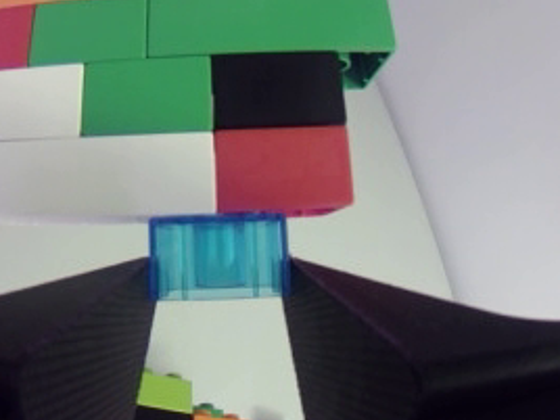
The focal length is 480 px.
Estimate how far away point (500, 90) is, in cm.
63.9
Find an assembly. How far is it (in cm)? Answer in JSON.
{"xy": [161, 84], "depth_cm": 11.1}
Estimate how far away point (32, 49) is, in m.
0.113
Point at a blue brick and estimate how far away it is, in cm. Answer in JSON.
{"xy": [222, 251], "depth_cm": 10.4}
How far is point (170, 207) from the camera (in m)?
0.104
